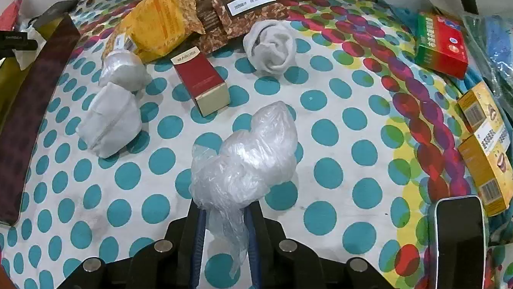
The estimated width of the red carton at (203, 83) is 1.2 inches.
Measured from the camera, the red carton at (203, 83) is 7.4 inches away.
